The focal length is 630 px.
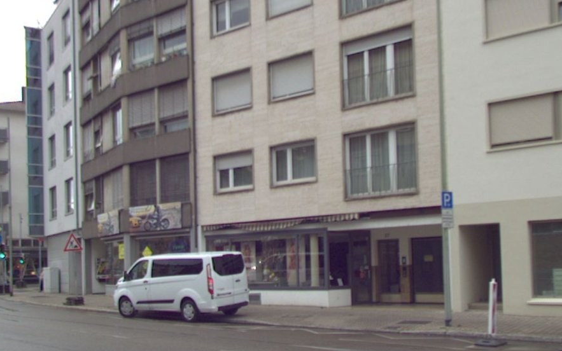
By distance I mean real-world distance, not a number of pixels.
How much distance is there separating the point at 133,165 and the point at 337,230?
1044 centimetres

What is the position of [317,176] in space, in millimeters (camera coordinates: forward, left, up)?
(21183, -1193, -40)

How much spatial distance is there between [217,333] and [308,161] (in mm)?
8566

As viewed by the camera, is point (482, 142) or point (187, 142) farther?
point (187, 142)

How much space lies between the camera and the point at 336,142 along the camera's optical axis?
20.9m

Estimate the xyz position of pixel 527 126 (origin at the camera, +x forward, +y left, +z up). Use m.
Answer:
(17.48, -6.52, 1.23)

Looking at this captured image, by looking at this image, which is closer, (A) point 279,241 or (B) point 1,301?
(A) point 279,241

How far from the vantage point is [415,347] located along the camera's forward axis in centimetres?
1227

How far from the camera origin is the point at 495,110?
1802 centimetres

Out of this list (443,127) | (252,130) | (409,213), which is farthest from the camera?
(252,130)

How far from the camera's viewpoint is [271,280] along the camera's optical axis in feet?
80.1

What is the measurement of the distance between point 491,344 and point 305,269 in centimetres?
1015

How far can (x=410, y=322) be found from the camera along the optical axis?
1659 cm

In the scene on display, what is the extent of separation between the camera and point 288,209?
21771 millimetres

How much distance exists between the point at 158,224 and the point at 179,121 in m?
4.15

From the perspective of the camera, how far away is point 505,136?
17795 mm

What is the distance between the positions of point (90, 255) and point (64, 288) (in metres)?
4.76

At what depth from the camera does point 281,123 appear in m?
22.3

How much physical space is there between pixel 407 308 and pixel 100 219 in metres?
15.0

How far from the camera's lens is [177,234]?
25148mm

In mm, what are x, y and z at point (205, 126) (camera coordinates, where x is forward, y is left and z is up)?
(24399, 2905, 1784)

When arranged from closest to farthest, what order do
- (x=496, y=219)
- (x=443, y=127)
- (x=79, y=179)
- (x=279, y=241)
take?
(x=443, y=127), (x=496, y=219), (x=279, y=241), (x=79, y=179)

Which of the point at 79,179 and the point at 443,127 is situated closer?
the point at 443,127
